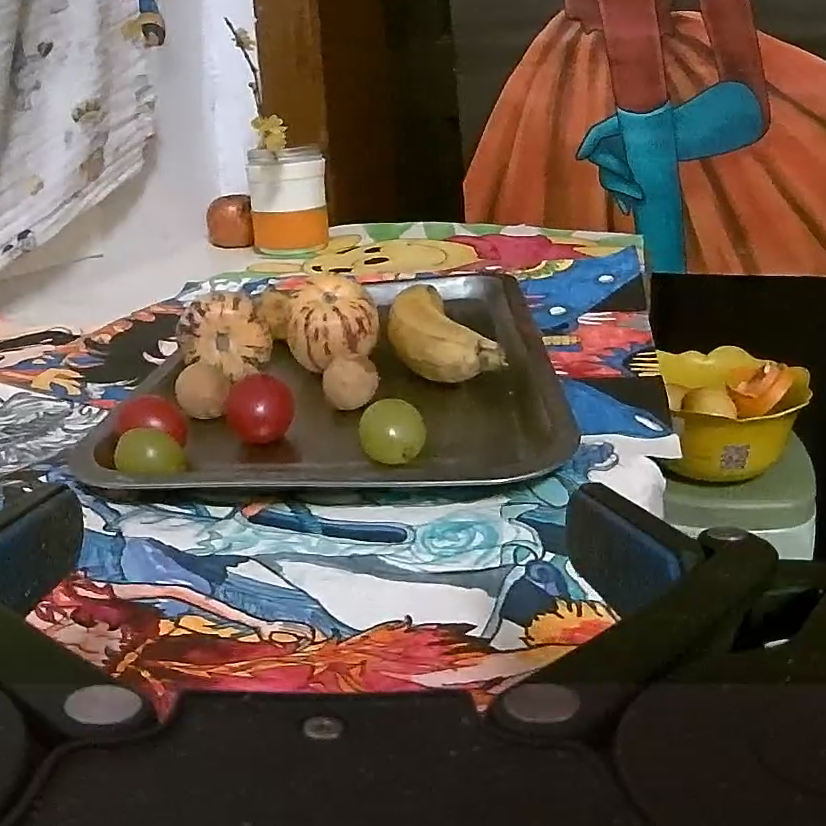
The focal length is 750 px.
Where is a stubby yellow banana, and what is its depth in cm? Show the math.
Pixel: (441, 346)
Endpoints: (414, 372), (457, 321)
Span in the image = sqrt((457 - 414)**2 + (372 - 321)**2) = 67 px
Physical span ~ 3.3 cm
Depth = focal length * physical span / span in the image = 750 * 3.3 / 67 = 36.9 cm
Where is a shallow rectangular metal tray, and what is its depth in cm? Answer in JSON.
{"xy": [526, 421], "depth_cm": 30.7}
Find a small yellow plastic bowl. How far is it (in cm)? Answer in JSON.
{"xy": [731, 446], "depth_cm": 67.2}
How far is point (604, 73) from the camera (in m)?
0.88
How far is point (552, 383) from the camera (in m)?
0.32
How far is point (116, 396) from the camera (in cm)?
39.1
